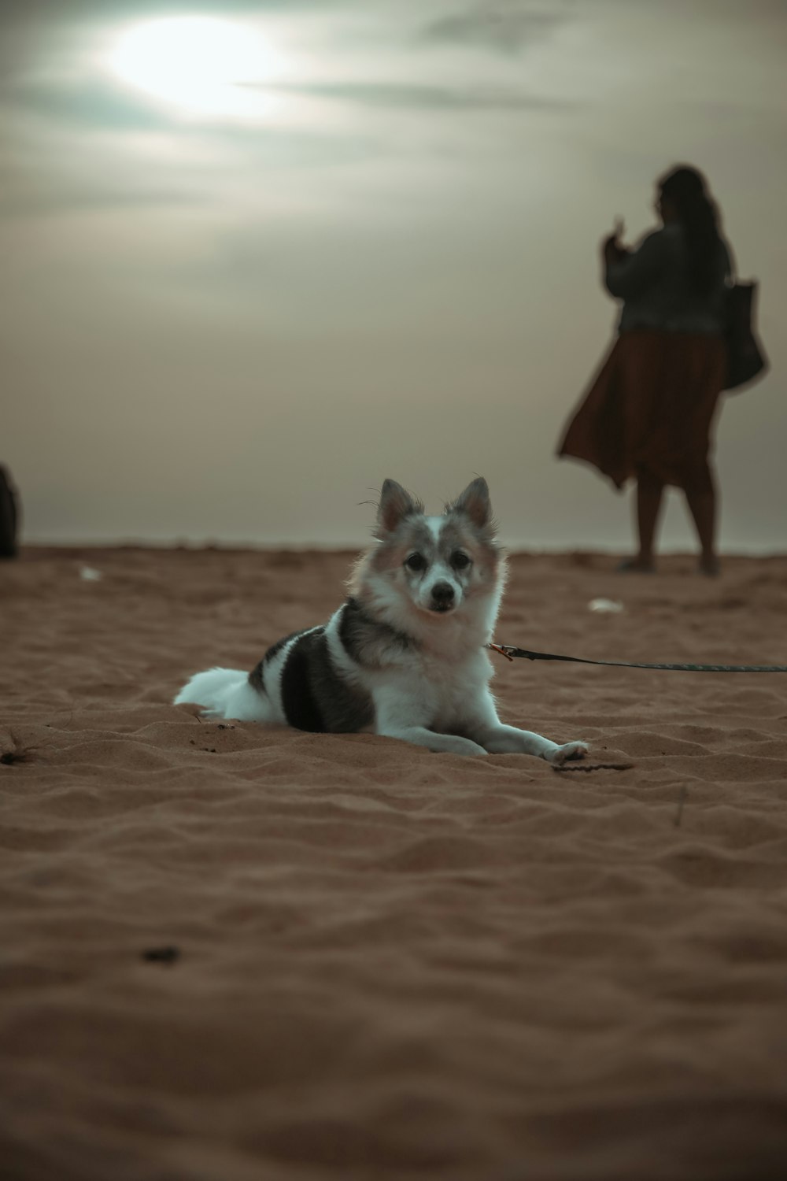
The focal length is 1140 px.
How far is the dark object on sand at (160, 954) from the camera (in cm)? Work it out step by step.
Endpoints: (140, 955), (180, 955)
Real size ≈ 9.2 cm
Apparent size = 180 − 140 = 40 px
Distance from the camera = focal length × real size ÷ apparent size = 1140 × 9.2 ÷ 40 = 262.2 cm
